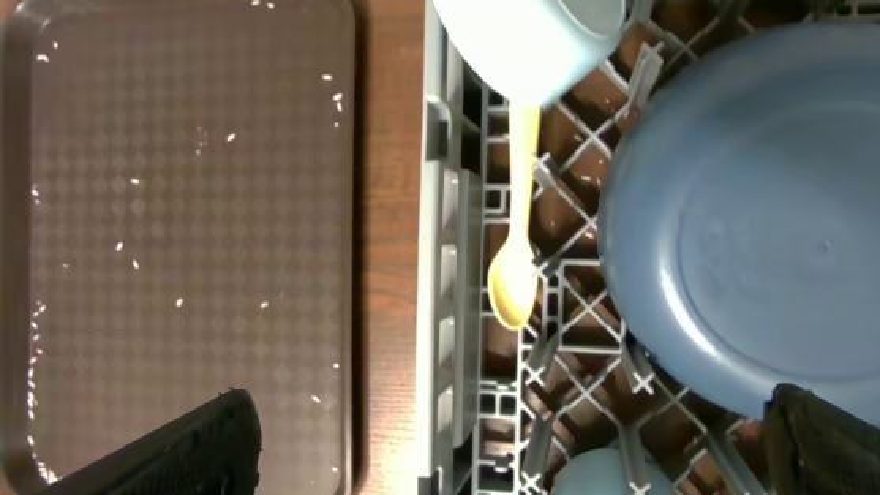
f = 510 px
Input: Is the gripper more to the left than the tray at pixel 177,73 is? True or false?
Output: False.
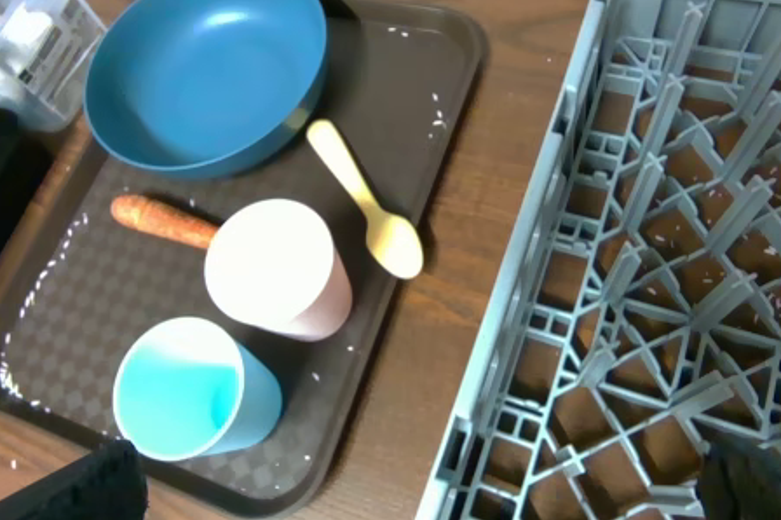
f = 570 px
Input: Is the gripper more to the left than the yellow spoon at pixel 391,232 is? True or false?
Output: False.
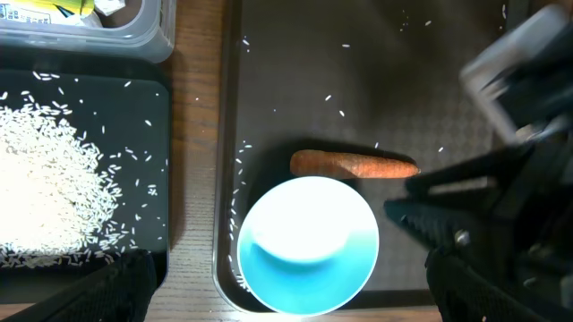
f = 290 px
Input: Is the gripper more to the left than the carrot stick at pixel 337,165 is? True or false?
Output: True.
